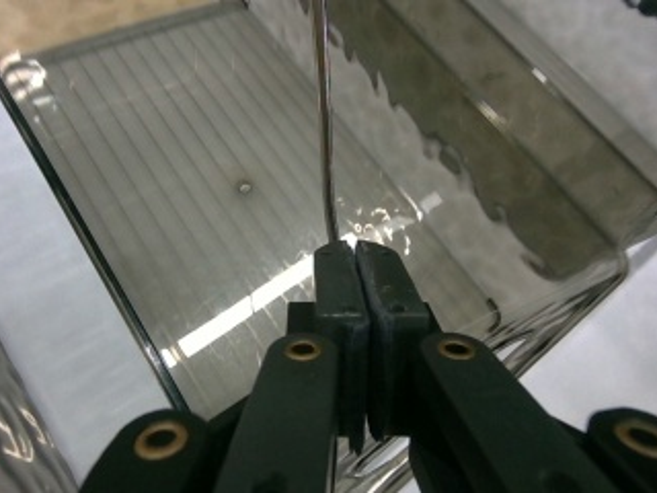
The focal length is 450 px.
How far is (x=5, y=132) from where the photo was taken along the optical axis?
0.210 m

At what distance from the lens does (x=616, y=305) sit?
9.76 inches

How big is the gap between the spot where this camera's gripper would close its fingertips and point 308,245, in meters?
0.107

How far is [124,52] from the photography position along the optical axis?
24.5 cm

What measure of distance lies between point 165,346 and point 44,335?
0.048m

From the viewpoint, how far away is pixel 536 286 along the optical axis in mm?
197

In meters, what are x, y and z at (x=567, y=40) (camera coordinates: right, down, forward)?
(0.171, -0.148, 0.322)

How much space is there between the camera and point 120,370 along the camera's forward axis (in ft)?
0.581

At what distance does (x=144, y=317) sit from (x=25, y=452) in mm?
64

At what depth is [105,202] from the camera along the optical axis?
203 mm

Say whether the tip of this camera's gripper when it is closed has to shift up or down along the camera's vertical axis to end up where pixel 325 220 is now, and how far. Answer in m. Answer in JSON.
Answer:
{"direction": "up", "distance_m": 0.020}

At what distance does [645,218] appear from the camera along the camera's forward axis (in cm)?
19.0

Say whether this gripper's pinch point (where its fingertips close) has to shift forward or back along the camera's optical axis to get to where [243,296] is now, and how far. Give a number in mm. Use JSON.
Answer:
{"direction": "forward", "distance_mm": 86}

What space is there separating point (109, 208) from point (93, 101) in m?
0.065

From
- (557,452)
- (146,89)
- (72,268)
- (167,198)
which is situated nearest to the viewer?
(557,452)

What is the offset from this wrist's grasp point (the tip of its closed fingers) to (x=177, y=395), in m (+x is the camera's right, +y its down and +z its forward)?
(-0.067, 0.052, 0.063)

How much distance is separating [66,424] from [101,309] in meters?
0.046

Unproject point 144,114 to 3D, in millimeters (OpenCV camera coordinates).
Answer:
(-96, -69, 230)

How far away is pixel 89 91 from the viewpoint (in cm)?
22.8

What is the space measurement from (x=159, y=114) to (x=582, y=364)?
0.253 m

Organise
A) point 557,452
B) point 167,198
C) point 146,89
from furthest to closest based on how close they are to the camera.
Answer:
point 146,89 > point 167,198 > point 557,452

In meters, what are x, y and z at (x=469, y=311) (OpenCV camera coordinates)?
(0.069, 0.032, 0.223)

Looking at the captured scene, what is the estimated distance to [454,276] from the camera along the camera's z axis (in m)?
0.230

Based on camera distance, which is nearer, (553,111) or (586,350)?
(553,111)

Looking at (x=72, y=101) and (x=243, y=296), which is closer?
(x=243, y=296)

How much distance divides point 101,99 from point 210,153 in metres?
0.063
